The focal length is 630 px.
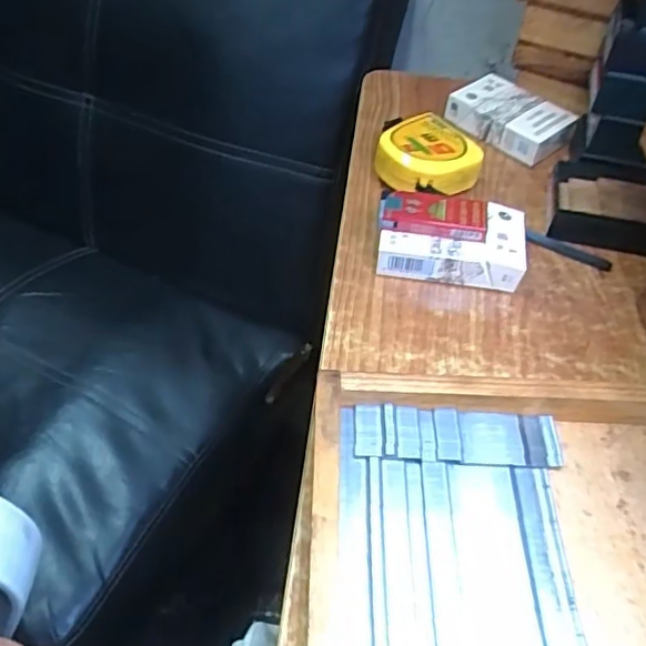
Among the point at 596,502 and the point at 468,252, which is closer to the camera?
the point at 596,502

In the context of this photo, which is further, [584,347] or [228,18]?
[228,18]

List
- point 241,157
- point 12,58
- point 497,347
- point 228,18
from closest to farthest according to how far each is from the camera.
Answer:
1. point 497,347
2. point 228,18
3. point 241,157
4. point 12,58

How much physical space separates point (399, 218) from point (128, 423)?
47.4cm

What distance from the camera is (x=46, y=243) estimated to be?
0.93 meters

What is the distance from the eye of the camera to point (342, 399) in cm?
32.4

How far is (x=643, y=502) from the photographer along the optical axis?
0.31 m

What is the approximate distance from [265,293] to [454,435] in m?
0.57

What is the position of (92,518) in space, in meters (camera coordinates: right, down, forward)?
(-0.245, 0.208, 0.674)

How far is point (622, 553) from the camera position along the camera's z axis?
0.29 metres

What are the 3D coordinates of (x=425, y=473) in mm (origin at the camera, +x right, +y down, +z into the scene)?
(50, 74, 310)

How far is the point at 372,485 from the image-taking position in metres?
0.30

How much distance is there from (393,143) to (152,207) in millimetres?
512

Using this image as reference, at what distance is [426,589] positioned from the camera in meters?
0.28

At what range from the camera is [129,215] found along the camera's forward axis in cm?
90.7

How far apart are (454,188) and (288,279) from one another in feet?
1.39

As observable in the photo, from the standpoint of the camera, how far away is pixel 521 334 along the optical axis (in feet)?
1.25

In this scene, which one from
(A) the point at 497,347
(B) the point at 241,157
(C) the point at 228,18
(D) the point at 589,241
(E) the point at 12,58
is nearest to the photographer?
(A) the point at 497,347

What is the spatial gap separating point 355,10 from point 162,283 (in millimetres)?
439

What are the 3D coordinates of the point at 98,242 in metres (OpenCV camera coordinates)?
(-0.336, -0.120, 0.948)

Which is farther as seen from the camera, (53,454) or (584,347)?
(53,454)

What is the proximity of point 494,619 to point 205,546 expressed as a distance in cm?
69.2

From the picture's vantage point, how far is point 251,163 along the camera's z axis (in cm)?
77.0
